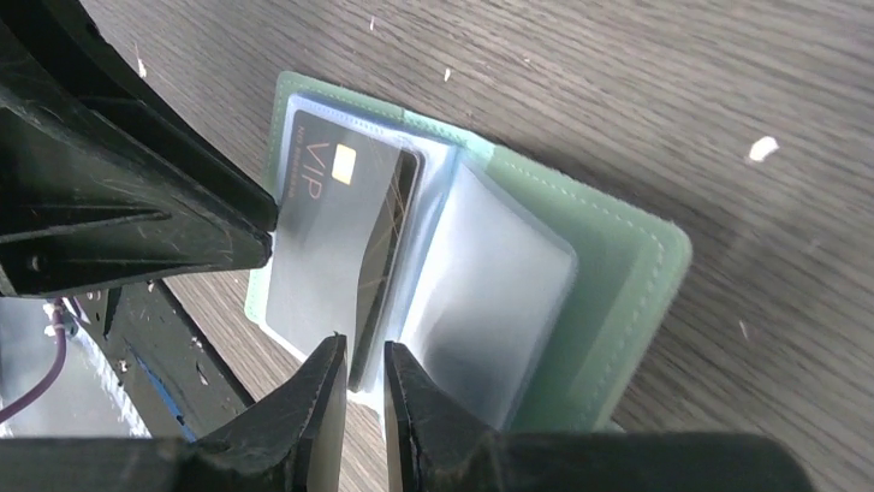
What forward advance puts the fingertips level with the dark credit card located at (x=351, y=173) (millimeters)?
52mm
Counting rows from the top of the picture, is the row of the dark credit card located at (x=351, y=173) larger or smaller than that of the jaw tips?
smaller
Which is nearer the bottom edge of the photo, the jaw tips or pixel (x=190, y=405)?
pixel (x=190, y=405)
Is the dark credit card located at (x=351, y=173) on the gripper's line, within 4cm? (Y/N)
Y
